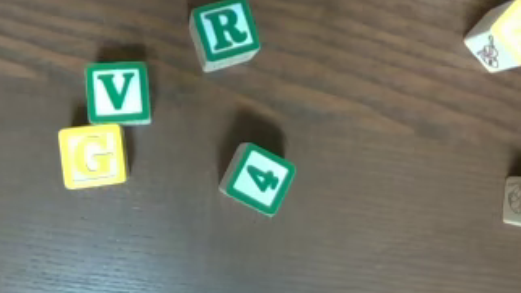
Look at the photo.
Side to side, the width of the plain yellow block at (x=91, y=143) is about 3.0 cm.
The range from the camera to the plain yellow block at (x=91, y=143) is 26.3 cm.
